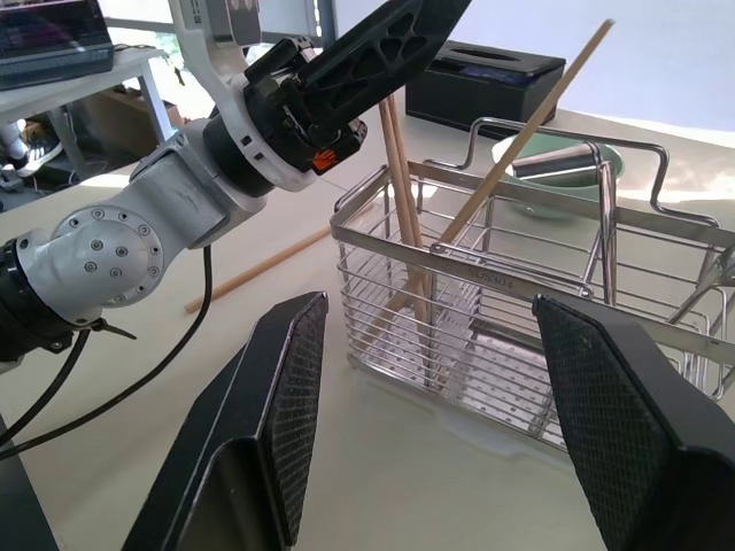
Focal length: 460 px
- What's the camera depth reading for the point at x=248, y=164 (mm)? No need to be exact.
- 224 millimeters
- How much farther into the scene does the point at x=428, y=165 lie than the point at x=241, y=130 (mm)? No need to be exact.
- 78 millimeters
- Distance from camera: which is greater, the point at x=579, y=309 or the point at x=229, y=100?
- The point at x=229, y=100
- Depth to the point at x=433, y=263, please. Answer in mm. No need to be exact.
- 220 millimeters
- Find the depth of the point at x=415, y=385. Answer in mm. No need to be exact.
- 322 millimeters
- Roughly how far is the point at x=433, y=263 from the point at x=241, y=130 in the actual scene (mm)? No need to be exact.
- 109 millimeters
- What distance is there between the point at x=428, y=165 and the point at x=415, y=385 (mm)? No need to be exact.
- 152 millimeters
